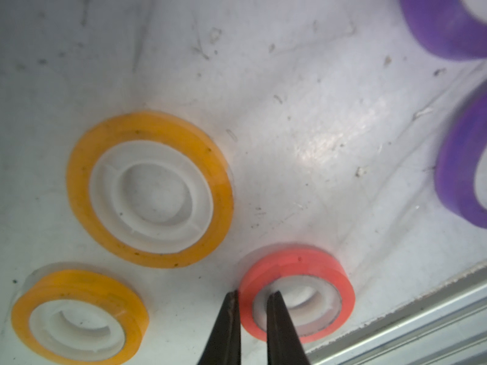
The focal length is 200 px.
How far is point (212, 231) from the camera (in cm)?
7.6
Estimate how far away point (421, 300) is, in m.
0.105
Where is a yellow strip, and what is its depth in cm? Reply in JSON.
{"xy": [150, 126], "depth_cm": 6.0}
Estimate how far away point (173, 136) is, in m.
0.061
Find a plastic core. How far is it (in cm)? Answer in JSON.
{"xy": [73, 327], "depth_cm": 10.1}
